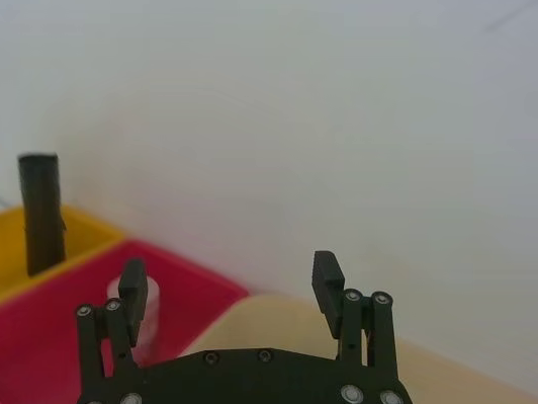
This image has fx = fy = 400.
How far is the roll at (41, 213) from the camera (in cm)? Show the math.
Physical size ≈ 3.9 cm
Edges: (24, 215), (59, 212)
Size in pixels = √((59 - 24)² + (215 - 212)²) = 35 px
Distance = focal length × physical size / size in pixels = 400 × 3.9 / 35 = 44.6 cm
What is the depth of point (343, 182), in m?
0.359
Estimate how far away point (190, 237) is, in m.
0.475
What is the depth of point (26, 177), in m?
0.447
